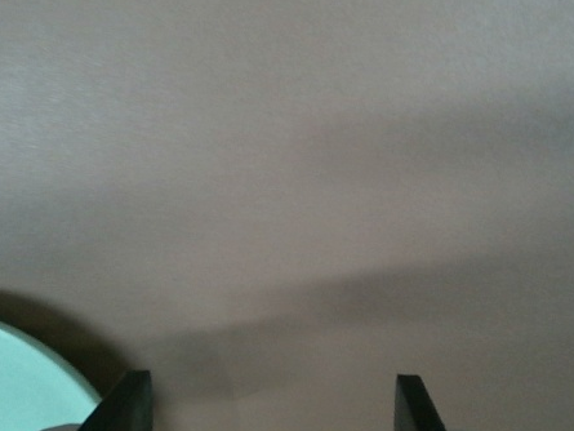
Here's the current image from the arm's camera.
1. Please tell me the depth of point (364, 210) as seen from the camera. Reply in plain English.
Estimated at 23.7 centimeters.
2. How far off is point (560, 269) from whoever took this picture? Reply in plain English.
The camera is 24.0 centimeters from point (560, 269).
3. What's the z-distance of point (232, 150) from the camera? Reply in plain English.
I'd estimate 23.3 centimeters.
4. If you stretched a string from point (560, 269) straight to point (112, 210), how long would it be? Reply in plain English.
Just about 21.9 centimeters.
5. Depth to point (112, 210), please. Reply in plain English.
Depth: 24.0 centimeters.
6. Please tell me the depth of point (252, 76) as seen from the camera. Reply in plain English.
Roughly 22.7 centimeters from the viewpoint.
7. i need the depth for point (336, 142)
Reply in plain English.
It's roughly 23.1 centimeters from the lens.
8. Report the point-to-point distance between point (252, 76) and point (232, 150). Reply in plain English.
Looks like 3.4 centimeters.
